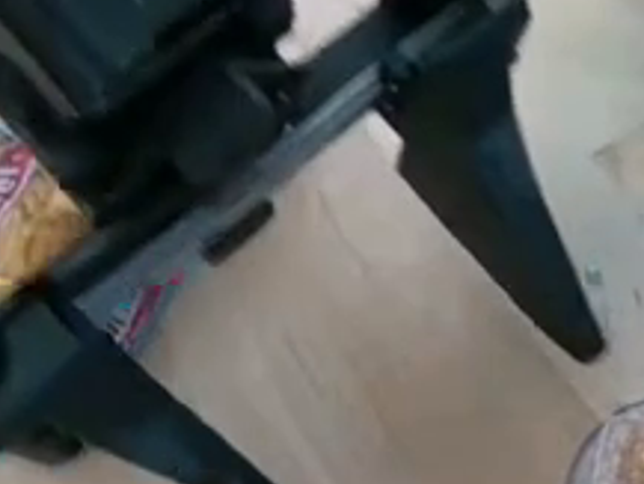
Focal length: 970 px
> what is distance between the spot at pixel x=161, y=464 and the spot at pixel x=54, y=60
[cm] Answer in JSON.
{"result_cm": 7.8}
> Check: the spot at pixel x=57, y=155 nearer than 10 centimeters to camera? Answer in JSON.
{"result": false}
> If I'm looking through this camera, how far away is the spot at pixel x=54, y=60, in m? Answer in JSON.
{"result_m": 0.162}
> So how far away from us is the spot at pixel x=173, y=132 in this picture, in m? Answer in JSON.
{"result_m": 0.194}
